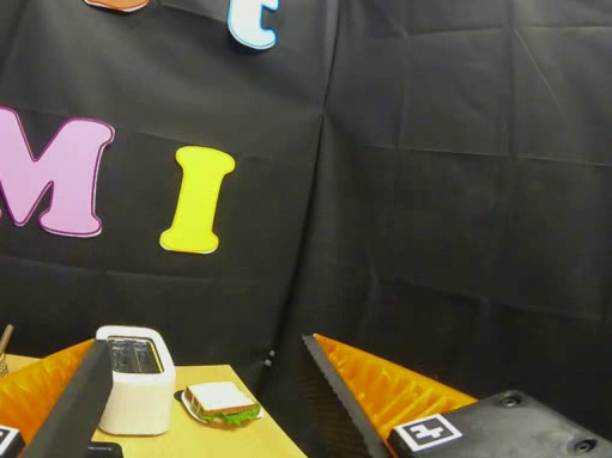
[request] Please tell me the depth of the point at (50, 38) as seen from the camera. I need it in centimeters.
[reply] The camera is 70.7 cm from the point at (50, 38).
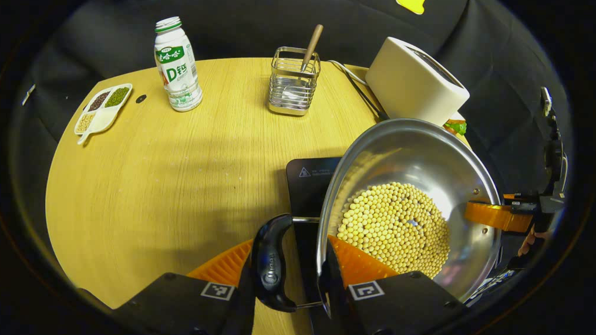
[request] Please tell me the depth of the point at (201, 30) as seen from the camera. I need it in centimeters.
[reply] The camera is 33.8 cm from the point at (201, 30).
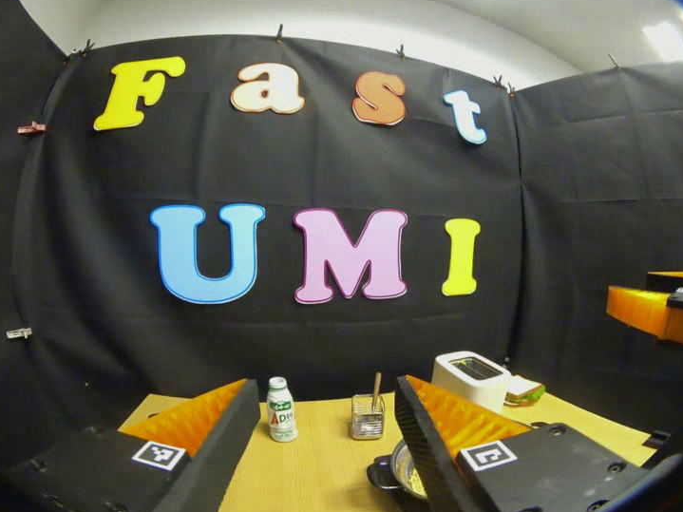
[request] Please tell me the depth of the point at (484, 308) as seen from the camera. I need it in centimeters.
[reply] The camera is 107.3 cm from the point at (484, 308).
